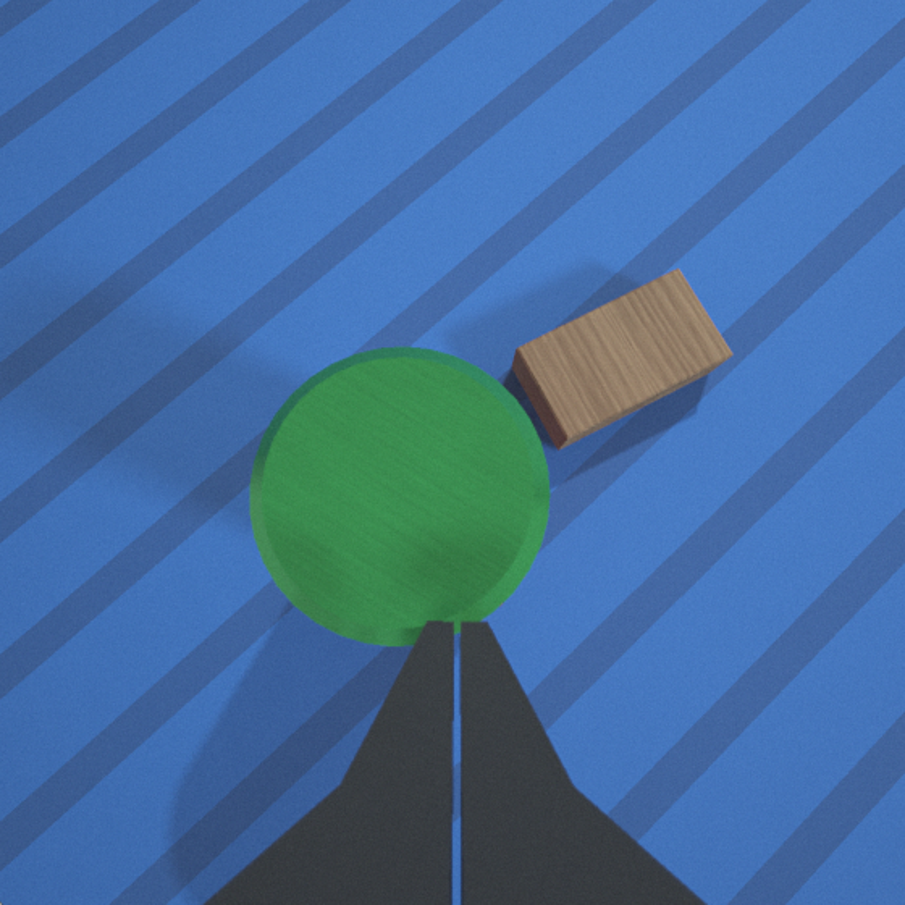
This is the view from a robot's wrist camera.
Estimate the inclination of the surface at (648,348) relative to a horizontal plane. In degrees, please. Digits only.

0

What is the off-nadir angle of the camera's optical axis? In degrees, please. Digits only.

10

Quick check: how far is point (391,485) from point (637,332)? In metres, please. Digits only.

0.149

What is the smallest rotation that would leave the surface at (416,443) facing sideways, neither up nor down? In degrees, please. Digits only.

90

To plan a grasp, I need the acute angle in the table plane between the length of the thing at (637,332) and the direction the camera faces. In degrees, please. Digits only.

67

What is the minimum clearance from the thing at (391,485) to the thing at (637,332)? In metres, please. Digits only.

0.029

